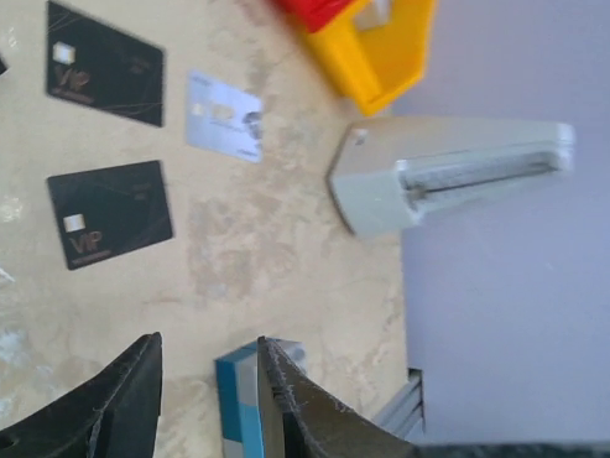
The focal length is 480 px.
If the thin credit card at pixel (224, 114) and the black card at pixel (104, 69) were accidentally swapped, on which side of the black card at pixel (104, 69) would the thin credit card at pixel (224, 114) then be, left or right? left
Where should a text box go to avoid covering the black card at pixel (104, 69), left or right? right
